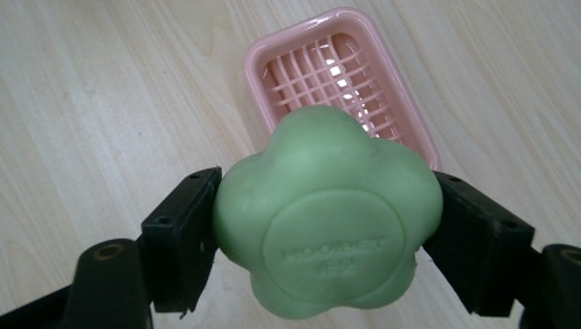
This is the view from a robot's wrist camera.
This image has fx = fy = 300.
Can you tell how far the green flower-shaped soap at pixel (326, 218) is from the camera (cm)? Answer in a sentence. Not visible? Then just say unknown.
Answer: It's 6.8cm away.
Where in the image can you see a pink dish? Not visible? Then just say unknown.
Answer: (335, 76)
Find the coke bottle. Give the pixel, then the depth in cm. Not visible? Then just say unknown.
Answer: unknown
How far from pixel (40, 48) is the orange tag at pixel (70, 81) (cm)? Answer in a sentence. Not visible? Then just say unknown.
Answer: unknown
